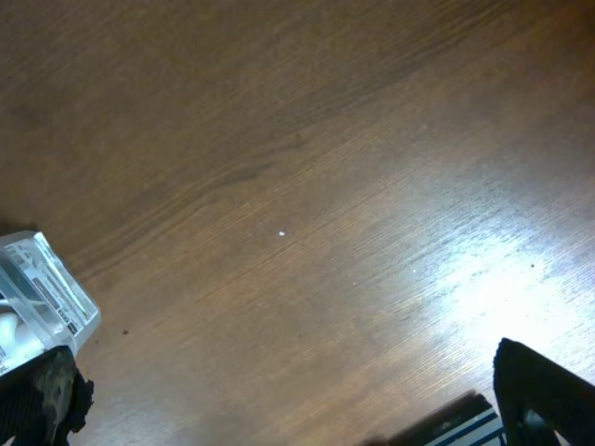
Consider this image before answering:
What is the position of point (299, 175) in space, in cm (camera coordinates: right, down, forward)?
(0.1, -4.4, 37.1)

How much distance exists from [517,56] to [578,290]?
0.777 feet

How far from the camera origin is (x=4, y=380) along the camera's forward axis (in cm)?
7.1

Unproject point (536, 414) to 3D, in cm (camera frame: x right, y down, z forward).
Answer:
(4.7, 3.8, 8.2)

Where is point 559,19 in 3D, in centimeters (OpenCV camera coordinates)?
(23.0, -18.0, 36.7)

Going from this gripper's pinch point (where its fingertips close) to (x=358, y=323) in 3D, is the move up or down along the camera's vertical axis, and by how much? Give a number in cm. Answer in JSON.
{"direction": "down", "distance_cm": 6.6}

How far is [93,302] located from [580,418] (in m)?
0.393

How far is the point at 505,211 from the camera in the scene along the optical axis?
1.297 ft

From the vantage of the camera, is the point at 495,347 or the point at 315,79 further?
the point at 495,347

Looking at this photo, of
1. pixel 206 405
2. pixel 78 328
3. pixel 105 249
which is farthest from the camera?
pixel 206 405

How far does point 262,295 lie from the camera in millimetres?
390

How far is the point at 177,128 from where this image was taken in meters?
0.354

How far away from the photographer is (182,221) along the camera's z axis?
0.370 m

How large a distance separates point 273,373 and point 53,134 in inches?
12.15

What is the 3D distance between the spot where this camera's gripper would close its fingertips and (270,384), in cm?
34.1

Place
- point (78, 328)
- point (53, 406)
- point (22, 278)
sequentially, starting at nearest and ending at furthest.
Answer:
point (53, 406) < point (22, 278) < point (78, 328)

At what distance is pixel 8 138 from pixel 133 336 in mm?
217

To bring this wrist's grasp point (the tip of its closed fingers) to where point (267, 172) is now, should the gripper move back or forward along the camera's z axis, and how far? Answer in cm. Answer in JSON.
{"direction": "forward", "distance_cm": 27.4}

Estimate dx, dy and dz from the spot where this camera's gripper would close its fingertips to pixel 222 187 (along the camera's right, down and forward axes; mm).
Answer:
(-63, -67, 273)

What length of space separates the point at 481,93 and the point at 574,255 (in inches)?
7.34

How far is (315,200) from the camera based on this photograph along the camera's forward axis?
37.7cm

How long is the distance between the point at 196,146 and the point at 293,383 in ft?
0.833

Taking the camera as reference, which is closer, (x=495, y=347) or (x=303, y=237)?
(x=303, y=237)

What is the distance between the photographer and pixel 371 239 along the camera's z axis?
1.277ft

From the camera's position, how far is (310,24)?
1.143 feet

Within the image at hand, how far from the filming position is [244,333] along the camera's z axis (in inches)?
15.59

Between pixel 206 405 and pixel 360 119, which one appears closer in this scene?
pixel 360 119
